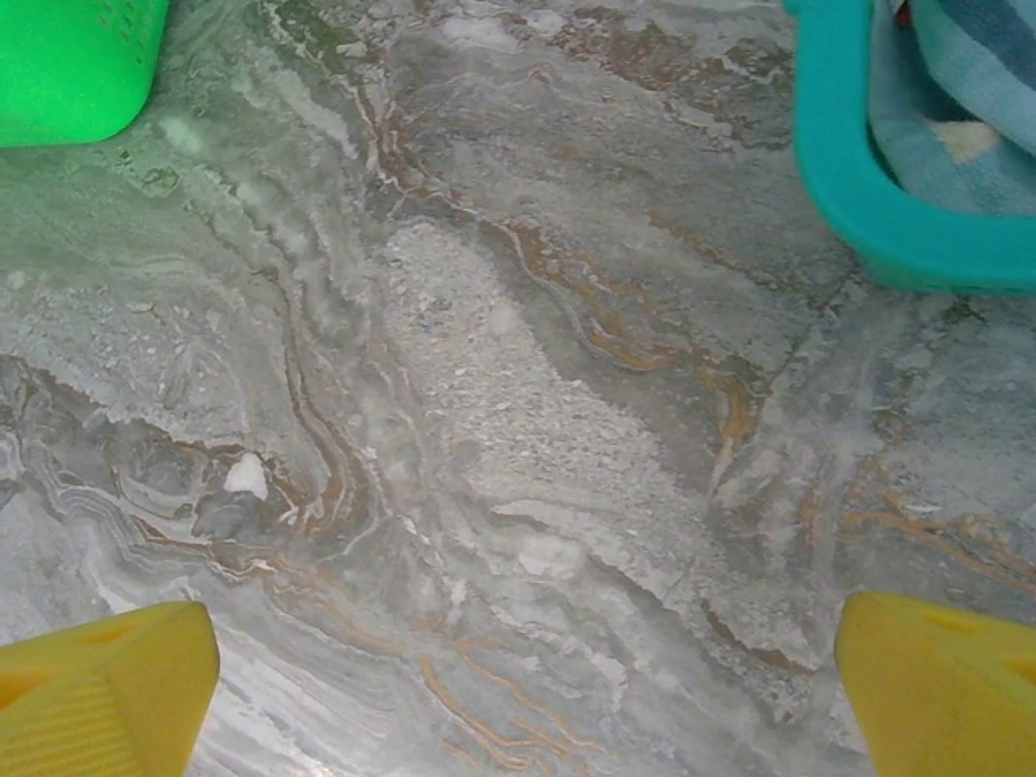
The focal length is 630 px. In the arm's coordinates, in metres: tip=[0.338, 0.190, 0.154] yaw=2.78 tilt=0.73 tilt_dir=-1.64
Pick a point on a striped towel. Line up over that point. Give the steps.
Striped towel: at (955, 73)
Going straight down, the gripper lands at: (623, 583)
Gap right in the image ≈ 0.115 m
Gap up in the image ≈ 0.153 m
Image right, in the arm's axes = (cos(yaw), sin(yaw)) = (cos(2.78), sin(2.78)) = (-0.935, 0.354)
Image up, in the arm's axes = (-sin(yaw), cos(yaw)) = (-0.354, -0.935)
Move = gap right × image right + gap up × image up = 0.115 × (-0.935, 0.354) + 0.153 × (-0.354, -0.935) = (-0.162, -0.102) m
Target = tip + move = (0.338, 0.190) + (-0.162, -0.102) = (0.176, 0.088) m
Length of the move = √((-0.162)² + (-0.102)²) = 0.191 m
Lined up already (within 0.02 m)? 0.191 ≥ 0.02, so no
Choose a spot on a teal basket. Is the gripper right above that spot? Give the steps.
Teal basket: at (915, 246)
Going straight down, the gripper lands at: (623, 583)
Gap right in the image ≈ 0.071 m
Gap up in the image ≈ 0.066 m
Image right, in the arm's axes = (cos(yaw), sin(yaw)) = (cos(2.78), sin(2.78)) = (-0.935, 0.354)
Image up, in the arm's axes = (-sin(yaw), cos(yaw)) = (-0.354, -0.935)
Move = gap right × image right + gap up × image up = 0.071 × (-0.935, 0.354) + 0.066 × (-0.354, -0.935) = (-0.090, -0.037) m
Target = tip + move = (0.338, 0.190) + (-0.090, -0.037) = (0.248, 0.153) m
Length of the move = √((-0.090)² + (-0.037)²) = 0.097 m
Lined up (within 0.02 m)? 0.097 ≥ 0.02, so no
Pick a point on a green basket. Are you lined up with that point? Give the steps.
Green basket: at (76, 57)
Going straight down, the gripper lands at: (623, 583)
Gap right in the image ≈ -0.216 m
Gap up in the image ≈ 0.221 m
Image right, in the arm's axes = (cos(yaw), sin(yaw)) = (cos(2.78), sin(2.78)) = (-0.935, 0.354)
Image up, in the arm's axes = (-sin(yaw), cos(yaw)) = (-0.354, -0.935)
Move = gap right × image right + gap up × image up = -0.216 × (-0.935, 0.354) + 0.221 × (-0.354, -0.935) = (0.124, -0.283) m
Target = tip + move = (0.338, 0.190) + (0.124, -0.283) = (0.462, -0.093) m
Length of the move = √(0.124² + (-0.283)²) = 0.309 m
Lined up (within 0.02 m)? 0.309 ≥ 0.02, so no
